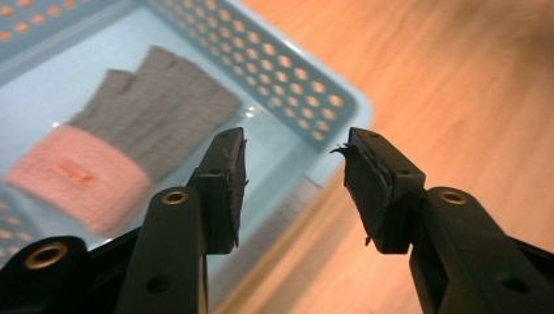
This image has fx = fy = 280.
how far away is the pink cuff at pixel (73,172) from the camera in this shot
19.5 cm
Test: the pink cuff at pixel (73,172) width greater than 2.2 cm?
yep
